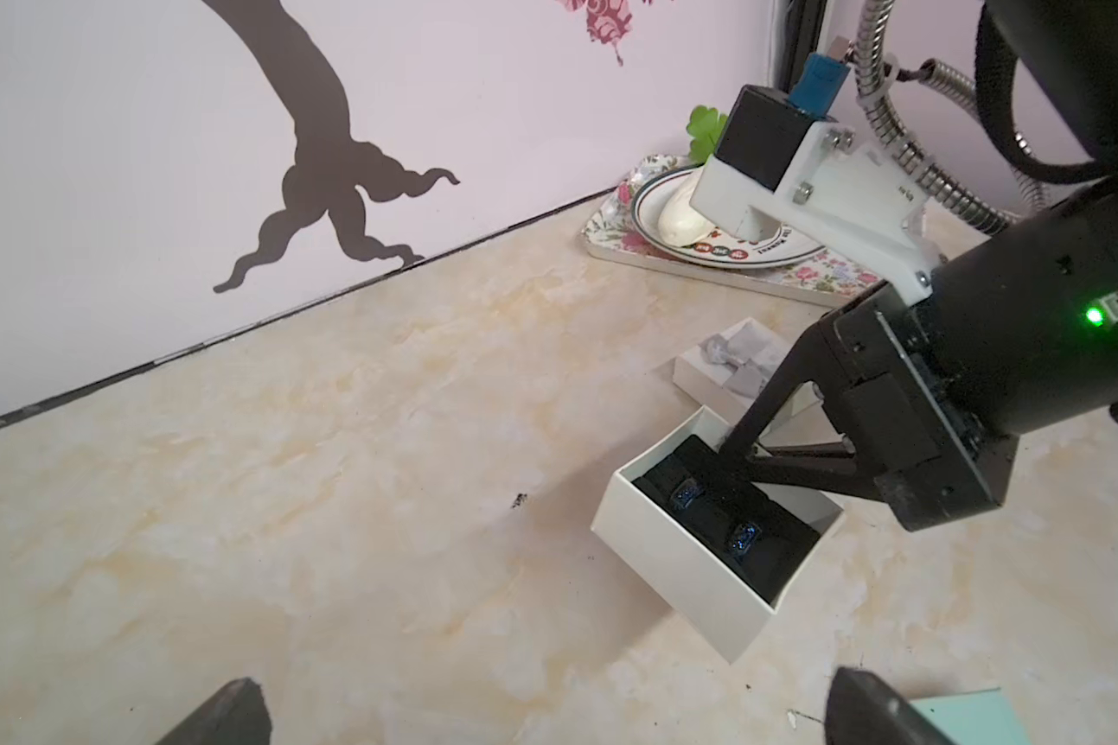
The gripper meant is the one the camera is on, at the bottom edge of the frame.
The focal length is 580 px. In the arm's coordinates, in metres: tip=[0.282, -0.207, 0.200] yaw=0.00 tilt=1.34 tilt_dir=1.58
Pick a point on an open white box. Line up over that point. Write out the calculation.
Open white box: pixel (693, 588)
Where the gripper would land: below the picture
Error right in the picture ≈ 0.050 m
Error up in the picture ≈ 0.081 m
Picture right, in the arm's axes = (cos(yaw), sin(yaw)) = (cos(0.00), sin(0.00)) = (1.000, 0.000)
Picture up, in the arm's axes = (-sin(yaw), cos(yaw)) = (0.000, 1.000)
Move = error right * picture right + error up * picture up = 0.050 * (1.000, 0.000) + 0.081 * (0.000, 1.000) = (0.050, 0.081) m
Target = tip + move = (0.282, -0.207) + (0.050, 0.081) = (0.332, -0.126) m
Distance to move = sqrt(0.050^2 + 0.081^2) = 0.095 m
Lined up before the move (within 0.02 m)? 0.095 >= 0.02, so no
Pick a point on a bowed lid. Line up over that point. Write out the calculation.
Bowed lid: pixel (737, 350)
Where the gripper would land: below the picture
Error right in the picture ≈ 0.131 m
Error up in the picture ≈ 0.294 m
Picture right, in the arm's axes = (cos(yaw), sin(yaw)) = (cos(0.00), sin(0.00)) = (1.000, 0.000)
Picture up, in the arm's axes = (-sin(yaw), cos(yaw)) = (0.000, 1.000)
Move = error right * picture right + error up * picture up = 0.131 * (1.000, 0.000) + 0.294 * (0.000, 1.000) = (0.131, 0.294) m
Target = tip + move = (0.282, -0.207) + (0.131, 0.294) = (0.413, 0.087) m
Distance to move = sqrt(0.131^2 + 0.294^2) = 0.322 m
Lined up before the move (within 0.02 m)? 0.322 >= 0.02, so no
